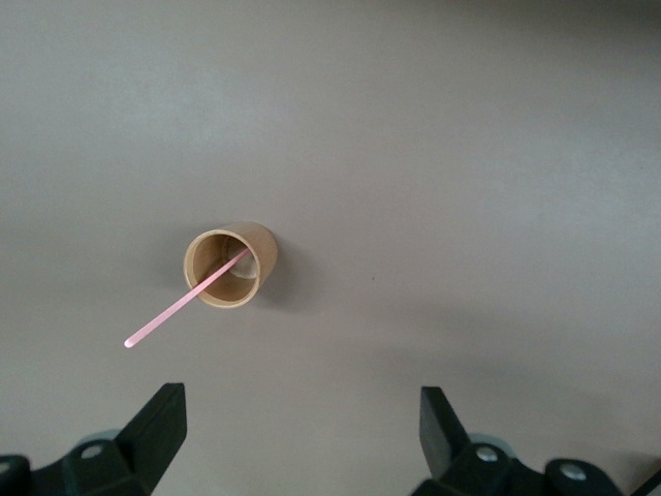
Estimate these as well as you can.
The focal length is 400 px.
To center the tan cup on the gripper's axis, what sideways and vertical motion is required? left: 12.8 cm / up: 2.6 cm
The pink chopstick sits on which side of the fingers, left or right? left
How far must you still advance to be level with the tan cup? 31.9 cm
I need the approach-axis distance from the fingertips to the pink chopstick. 23.2 cm
